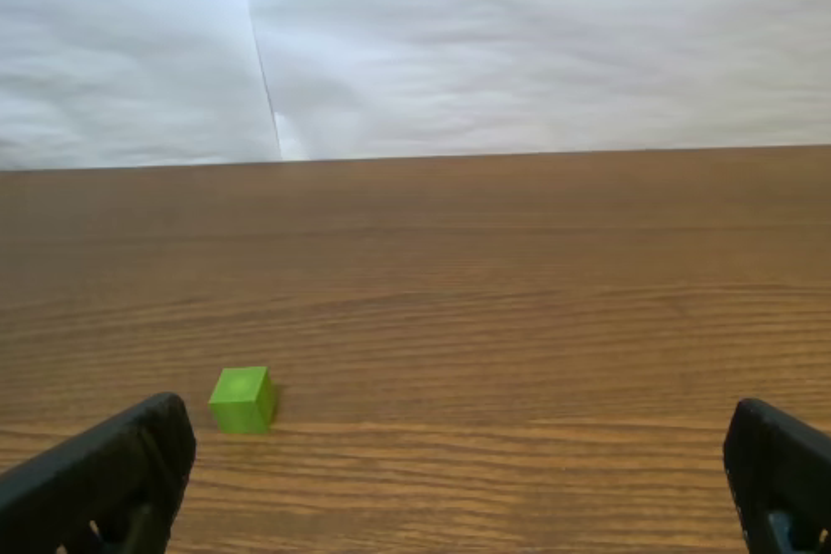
How far apart are the jaw tips and the green cube at (244, 394)?
a. 12 cm
b. 25 cm

b. 25 cm

